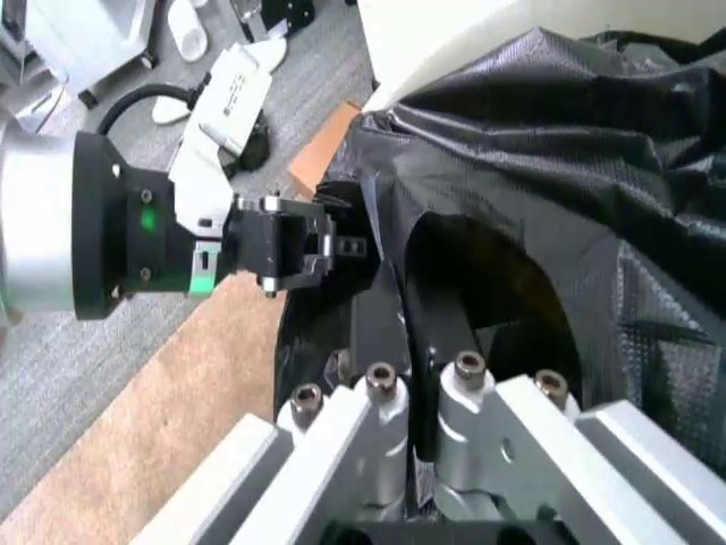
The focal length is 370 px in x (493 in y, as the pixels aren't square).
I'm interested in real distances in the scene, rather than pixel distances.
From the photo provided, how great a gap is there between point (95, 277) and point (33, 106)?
2.051 metres

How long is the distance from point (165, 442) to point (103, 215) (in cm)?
62.9

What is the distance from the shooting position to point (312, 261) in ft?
0.739

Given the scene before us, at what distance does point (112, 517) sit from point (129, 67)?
51.30 inches

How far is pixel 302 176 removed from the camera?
77.8 centimetres

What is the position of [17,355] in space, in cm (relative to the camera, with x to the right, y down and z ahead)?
(-89.0, 16.3, 94.6)

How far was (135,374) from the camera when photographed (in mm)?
797

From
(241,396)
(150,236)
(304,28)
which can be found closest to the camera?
(150,236)

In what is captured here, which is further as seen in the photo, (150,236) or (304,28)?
(304,28)

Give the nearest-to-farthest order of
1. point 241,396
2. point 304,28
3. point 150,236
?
point 150,236 → point 241,396 → point 304,28

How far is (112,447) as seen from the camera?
72.9cm

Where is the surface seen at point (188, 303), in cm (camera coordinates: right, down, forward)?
(-38.6, 5.2, 82.9)

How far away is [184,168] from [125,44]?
1491 millimetres

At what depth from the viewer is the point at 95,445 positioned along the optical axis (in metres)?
0.744

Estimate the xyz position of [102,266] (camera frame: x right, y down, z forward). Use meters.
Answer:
(-0.128, -0.002, 0.182)

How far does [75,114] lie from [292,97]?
1.051m

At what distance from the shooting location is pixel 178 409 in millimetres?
716

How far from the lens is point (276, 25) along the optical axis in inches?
44.20

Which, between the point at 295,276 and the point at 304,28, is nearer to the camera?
the point at 295,276

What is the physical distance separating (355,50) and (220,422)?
2.577 ft

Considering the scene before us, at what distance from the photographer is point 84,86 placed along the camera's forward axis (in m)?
1.380

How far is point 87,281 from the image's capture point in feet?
0.589

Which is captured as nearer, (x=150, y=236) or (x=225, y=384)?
(x=150, y=236)
